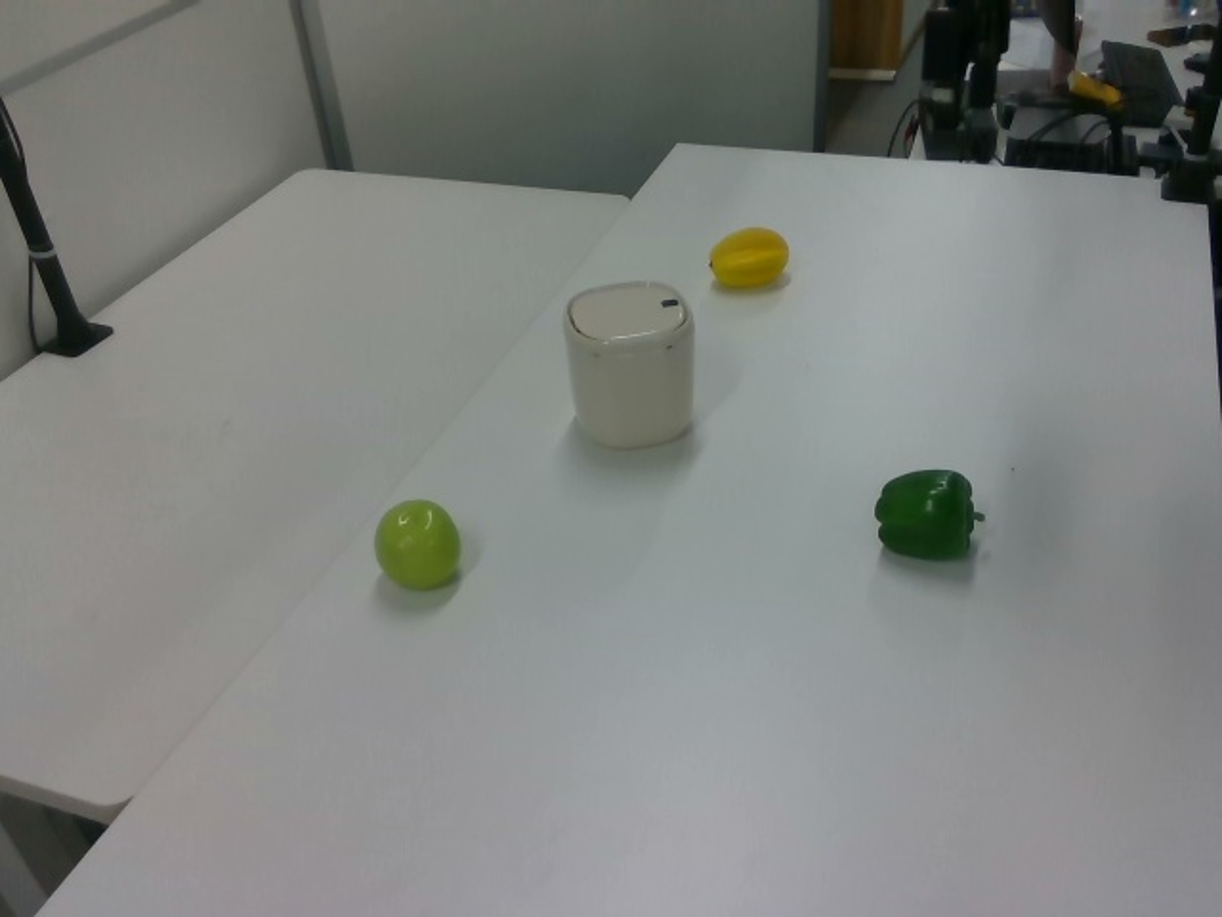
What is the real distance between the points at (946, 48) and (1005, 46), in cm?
13.2
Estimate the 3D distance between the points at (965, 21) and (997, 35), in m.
0.066
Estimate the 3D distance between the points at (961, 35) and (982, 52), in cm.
8.2
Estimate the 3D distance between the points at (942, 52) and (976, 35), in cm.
4.4
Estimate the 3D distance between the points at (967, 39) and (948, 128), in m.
0.075
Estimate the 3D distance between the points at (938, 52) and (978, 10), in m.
0.060
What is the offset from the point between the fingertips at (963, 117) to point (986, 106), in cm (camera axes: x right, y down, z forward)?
2.8, -1.7, 2.3
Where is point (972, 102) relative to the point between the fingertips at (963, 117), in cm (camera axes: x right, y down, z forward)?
1.8, -2.3, 2.9
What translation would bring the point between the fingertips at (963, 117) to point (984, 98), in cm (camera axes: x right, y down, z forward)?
2.6, -2.4, 2.1
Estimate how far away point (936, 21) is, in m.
0.971
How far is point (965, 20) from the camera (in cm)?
98.6
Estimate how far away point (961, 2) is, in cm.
98.1
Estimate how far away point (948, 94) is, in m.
1.008
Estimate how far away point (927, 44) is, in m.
0.983
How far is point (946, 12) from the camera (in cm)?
96.6
